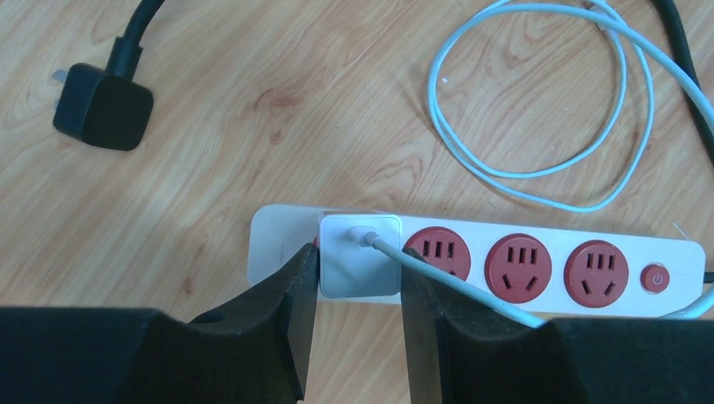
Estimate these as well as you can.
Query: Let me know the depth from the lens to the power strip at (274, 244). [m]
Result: 0.176
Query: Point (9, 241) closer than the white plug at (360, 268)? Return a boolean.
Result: false
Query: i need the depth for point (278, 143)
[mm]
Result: 202
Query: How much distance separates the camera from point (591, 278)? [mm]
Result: 193
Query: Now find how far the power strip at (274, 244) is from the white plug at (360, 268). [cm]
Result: 5.6
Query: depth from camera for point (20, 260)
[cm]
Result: 19.0
